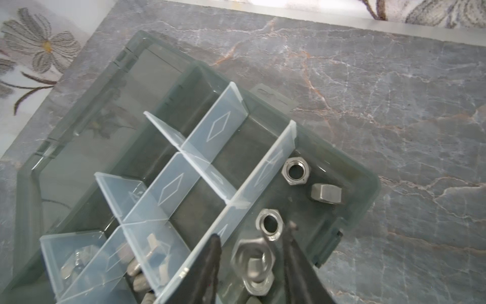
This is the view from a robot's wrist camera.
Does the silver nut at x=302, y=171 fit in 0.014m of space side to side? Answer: no
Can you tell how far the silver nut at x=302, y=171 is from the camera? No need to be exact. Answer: approx. 16cm
